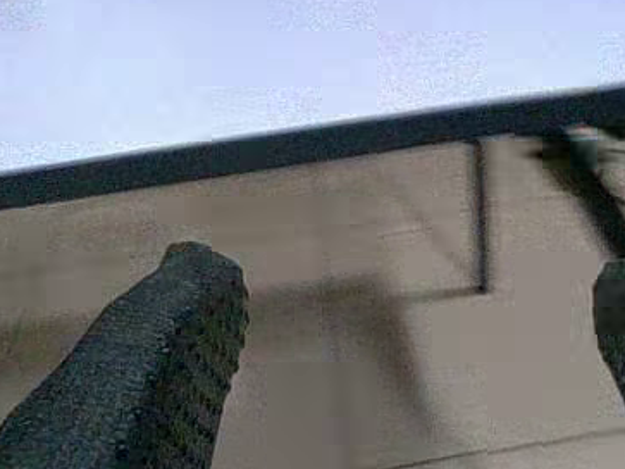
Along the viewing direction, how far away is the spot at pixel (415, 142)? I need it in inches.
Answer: 11.1 in
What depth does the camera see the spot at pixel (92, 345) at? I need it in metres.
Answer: 0.075 m
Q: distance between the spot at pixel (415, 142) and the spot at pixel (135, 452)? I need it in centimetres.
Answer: 22.9 cm
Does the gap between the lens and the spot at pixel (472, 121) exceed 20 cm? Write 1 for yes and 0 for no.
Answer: 1
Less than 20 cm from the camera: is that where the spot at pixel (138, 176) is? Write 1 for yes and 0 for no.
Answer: 0
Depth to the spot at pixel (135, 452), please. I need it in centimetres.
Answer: 6.6 cm
